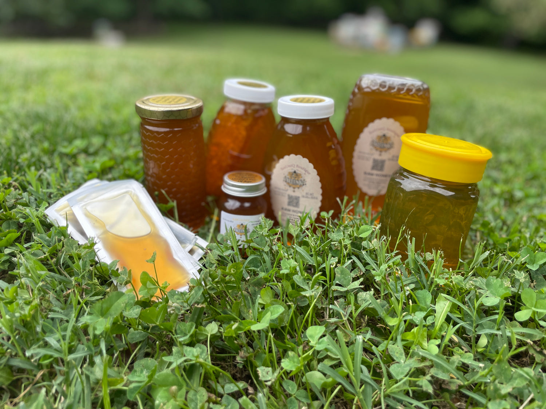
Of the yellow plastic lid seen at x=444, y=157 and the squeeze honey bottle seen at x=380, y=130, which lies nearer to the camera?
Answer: yellow plastic lid
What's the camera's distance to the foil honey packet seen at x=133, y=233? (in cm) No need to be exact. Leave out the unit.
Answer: 45
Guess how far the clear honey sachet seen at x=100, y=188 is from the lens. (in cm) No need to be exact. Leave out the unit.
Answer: 49
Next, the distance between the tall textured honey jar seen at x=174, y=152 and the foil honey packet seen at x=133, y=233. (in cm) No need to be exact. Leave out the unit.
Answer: 10
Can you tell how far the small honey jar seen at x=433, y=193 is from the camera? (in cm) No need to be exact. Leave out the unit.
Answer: 44
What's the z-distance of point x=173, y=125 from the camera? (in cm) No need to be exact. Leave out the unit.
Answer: 50
